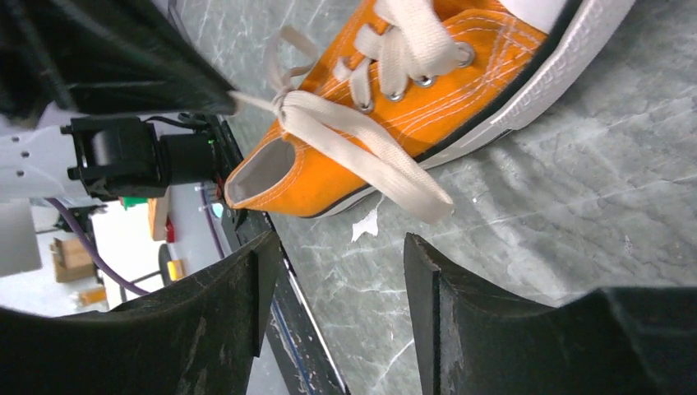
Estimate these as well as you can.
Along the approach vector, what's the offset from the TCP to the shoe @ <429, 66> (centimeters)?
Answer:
2.5
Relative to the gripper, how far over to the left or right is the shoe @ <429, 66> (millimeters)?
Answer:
right 30
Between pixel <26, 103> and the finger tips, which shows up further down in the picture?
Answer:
the finger tips
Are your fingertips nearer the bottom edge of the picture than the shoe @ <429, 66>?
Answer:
yes
